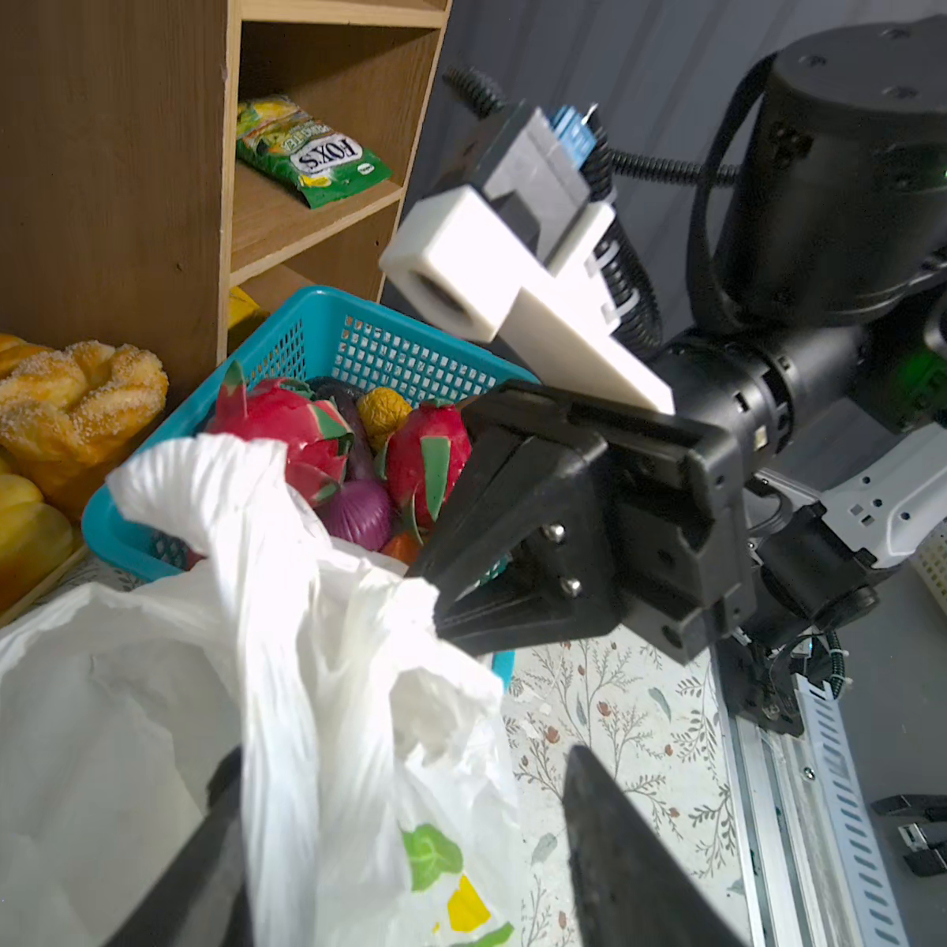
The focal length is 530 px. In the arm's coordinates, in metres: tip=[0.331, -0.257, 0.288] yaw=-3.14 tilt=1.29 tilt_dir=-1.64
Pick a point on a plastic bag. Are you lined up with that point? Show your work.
Plastic bag: at (251, 662)
Where the gripper would land if lowered vertically: below the image
Gap right in the image ≈ -0.031 m
Gap up in the image ≈ 0.012 m
Image right, in the arm's axes = (cos(yaw), sin(yaw)) = (cos(-3.14), sin(-3.14)) = (-1.000, -0.002)
Image up, in the arm's axes = (-sin(yaw), cos(yaw)) = (0.002, -1.000)
Move = gap right × image right + gap up × image up = -0.031 × (-1.000, -0.002) + 0.012 × (0.002, -1.000) = (0.031, -0.012) m
New position = tip + move = (0.331, -0.257) + (0.031, -0.012) = (0.362, -0.269) m
Distance to move = √(0.031² + (-0.012)²) = 0.033 m
Lined up (within 0.02 m)? 0.033 ≥ 0.02, so no
